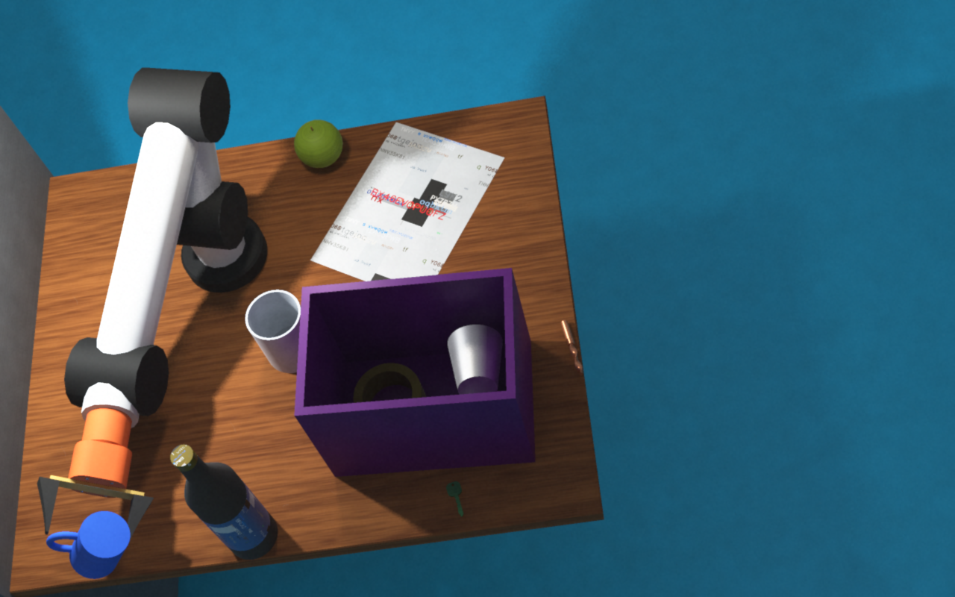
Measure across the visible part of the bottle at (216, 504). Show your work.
True size: about 7.4 cm
Edges: (200, 519), (242, 480)
Apparent size = sqrt((242 - 200)^2 + (519 - 480)^2) = 57 px
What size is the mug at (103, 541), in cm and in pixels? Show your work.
True size: about 9.5 cm
Edges: (69, 559), (129, 529)
Apparent size = sqrt((129 - 69)^2 + (559 - 529)^2) = 67 px
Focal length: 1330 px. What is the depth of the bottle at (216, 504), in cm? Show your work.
Depth = focal length * true size / apparent size = 1330 * 7.4 / 57 = 172.7 cm
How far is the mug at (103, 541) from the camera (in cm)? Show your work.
Depth = focal length * true size / apparent size = 1330 * 9.5 / 67 = 188.6 cm
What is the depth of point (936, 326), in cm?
269.5
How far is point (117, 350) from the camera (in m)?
1.945
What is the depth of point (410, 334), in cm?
198.7
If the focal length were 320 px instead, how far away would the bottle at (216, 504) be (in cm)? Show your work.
Depth = focal length * true size / apparent size = 320 * 7.4 / 57 = 41.5 cm
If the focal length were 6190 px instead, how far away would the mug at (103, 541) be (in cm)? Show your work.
Depth = focal length * true size / apparent size = 6190 * 9.5 / 67 = 877.7 cm
